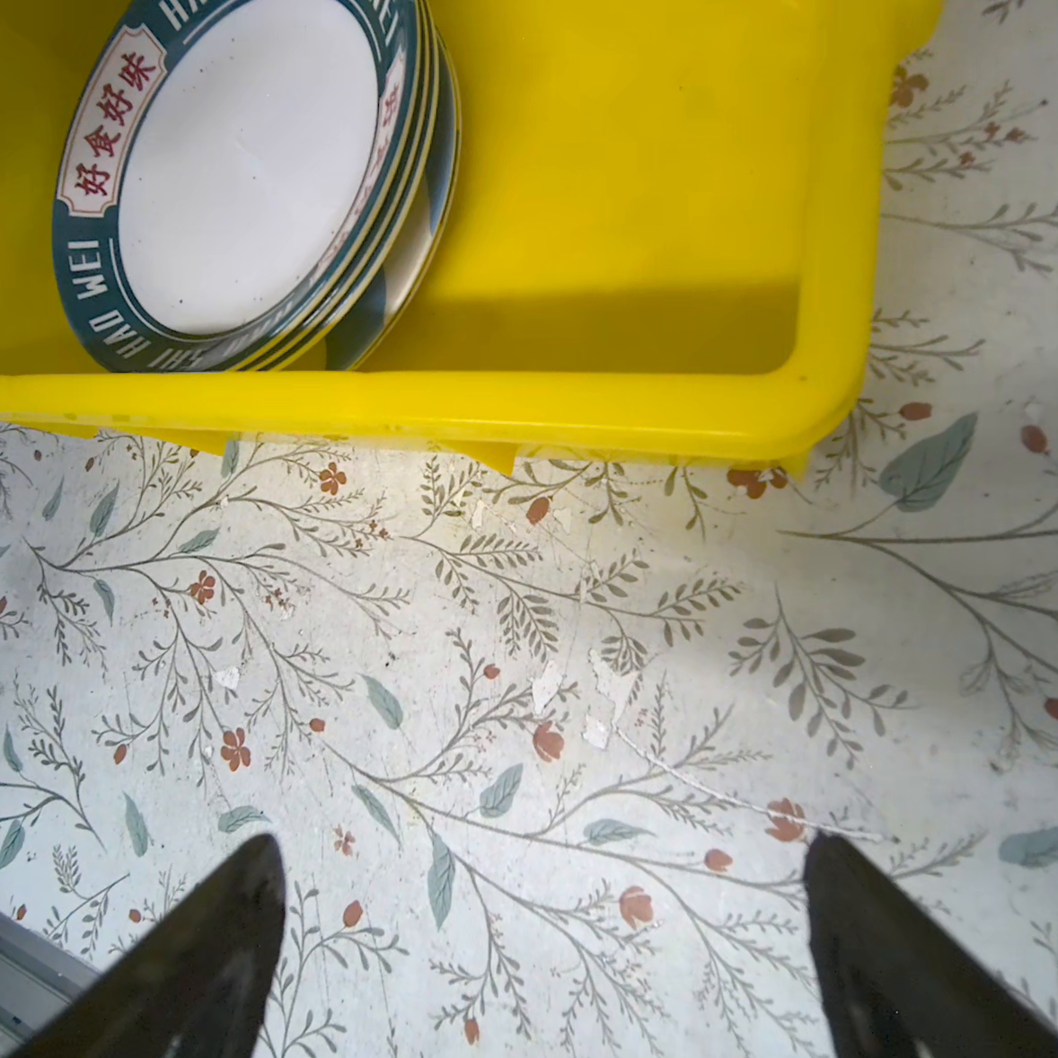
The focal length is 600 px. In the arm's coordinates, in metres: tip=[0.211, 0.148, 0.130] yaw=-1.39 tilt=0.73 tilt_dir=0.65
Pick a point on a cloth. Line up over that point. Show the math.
Cloth: at (558, 607)
Where the gripper would land: (677, 745)
Error right in the picture ≈ -0.042 m
Error up in the picture ≈ 0.044 m
Picture right, in the arm's axes = (cos(yaw), sin(yaw)) = (cos(-1.39), sin(-1.39)) = (0.180, -0.984)
Picture up, in the arm's axes = (-sin(yaw), cos(yaw)) = (0.984, 0.180)
Move = error right · picture right + error up · picture up = -0.042 · (0.180, -0.984) + 0.044 · (0.984, 0.180) = (0.036, 0.049) m
Goal = tip + move = (0.211, 0.148) + (0.036, 0.049) = (0.247, 0.197) m
Distance to move = √(0.036² + 0.049²) = 0.061 m
Already lined up (within 0.02 m)? 0.061 ≥ 0.02, so no
